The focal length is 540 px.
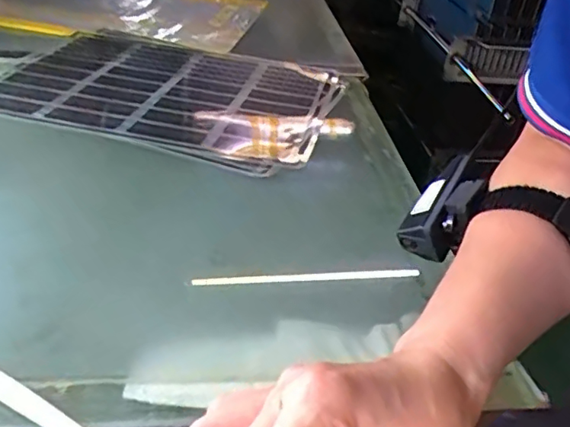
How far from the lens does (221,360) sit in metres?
0.30

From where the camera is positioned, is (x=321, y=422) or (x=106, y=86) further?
(x=106, y=86)

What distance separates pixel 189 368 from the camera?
11.68 inches

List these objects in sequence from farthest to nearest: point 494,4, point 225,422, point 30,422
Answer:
1. point 494,4
2. point 30,422
3. point 225,422

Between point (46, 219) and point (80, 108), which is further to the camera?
point (80, 108)

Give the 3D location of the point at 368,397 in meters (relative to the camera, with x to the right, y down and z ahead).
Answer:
(0.031, 0.069, 0.201)

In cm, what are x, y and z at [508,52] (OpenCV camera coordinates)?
(42.8, -30.7, 103.8)

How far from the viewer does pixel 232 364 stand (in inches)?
11.85

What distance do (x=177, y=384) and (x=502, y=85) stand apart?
1.00 m

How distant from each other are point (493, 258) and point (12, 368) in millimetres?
253

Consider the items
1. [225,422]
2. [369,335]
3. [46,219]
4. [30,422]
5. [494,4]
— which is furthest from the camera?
[494,4]

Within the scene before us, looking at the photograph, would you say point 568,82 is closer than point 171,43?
Yes

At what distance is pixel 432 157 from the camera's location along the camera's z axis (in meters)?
1.14

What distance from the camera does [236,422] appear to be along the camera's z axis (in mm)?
222

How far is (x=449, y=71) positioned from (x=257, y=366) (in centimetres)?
91.1

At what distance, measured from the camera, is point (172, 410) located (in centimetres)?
26.6

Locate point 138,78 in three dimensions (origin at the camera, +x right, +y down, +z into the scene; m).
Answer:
(-0.160, -0.148, 0.605)

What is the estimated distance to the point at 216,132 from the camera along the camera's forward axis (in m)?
0.51

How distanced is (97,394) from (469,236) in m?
0.22

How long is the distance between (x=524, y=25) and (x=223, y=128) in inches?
30.81

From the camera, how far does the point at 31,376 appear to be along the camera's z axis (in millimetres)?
274

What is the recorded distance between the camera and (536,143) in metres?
0.33

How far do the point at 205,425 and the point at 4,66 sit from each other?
53.2 centimetres
